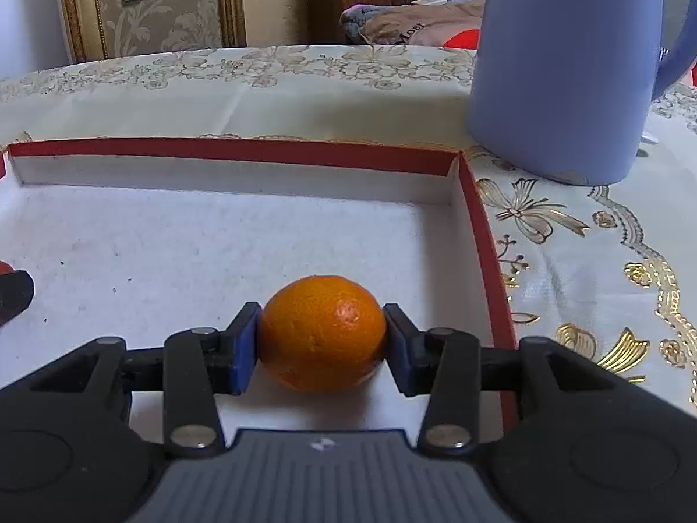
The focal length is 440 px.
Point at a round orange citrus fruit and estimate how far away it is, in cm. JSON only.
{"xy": [323, 339], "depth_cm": 11.4}
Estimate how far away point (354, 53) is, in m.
0.491
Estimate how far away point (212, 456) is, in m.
0.054
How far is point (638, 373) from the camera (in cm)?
14.3
